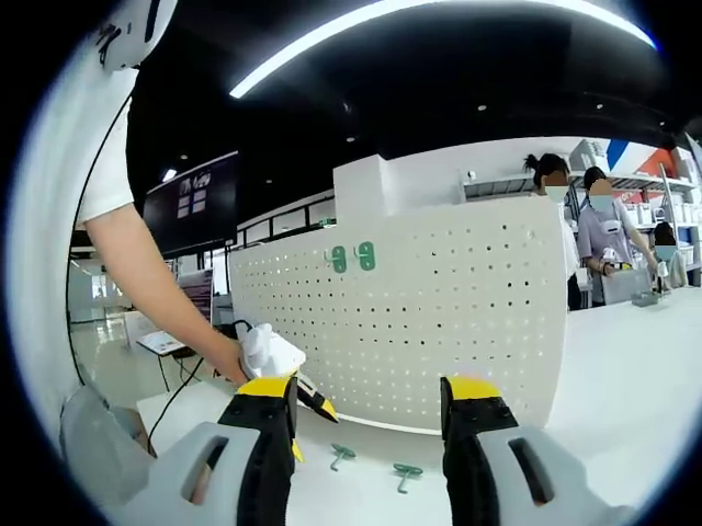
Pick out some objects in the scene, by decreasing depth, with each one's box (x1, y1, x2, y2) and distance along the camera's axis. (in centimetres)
metal storage shelf: [464, 171, 695, 201]; 196.3 cm
black television screen: [144, 152, 238, 258]; 67.3 cm
green metal hook: [324, 245, 347, 274]; 38.7 cm
green metal hook: [353, 241, 376, 271]; 36.3 cm
white pegboard: [229, 197, 566, 430]; 34.7 cm
green metal hook: [330, 444, 356, 471]; 28.6 cm

